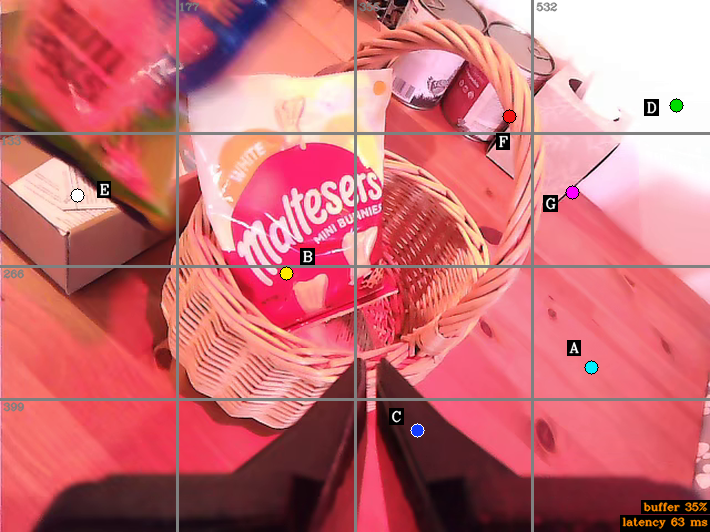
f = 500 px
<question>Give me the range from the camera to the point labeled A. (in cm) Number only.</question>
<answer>53.0</answer>
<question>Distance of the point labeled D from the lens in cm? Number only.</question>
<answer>61.3</answer>
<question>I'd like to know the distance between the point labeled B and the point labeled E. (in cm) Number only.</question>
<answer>21.5</answer>
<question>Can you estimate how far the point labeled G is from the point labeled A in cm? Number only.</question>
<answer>29.3</answer>
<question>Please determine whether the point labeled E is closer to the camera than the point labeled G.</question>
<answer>yep</answer>
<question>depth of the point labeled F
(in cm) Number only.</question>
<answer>22.8</answer>
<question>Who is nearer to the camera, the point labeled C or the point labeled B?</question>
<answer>point labeled C</answer>
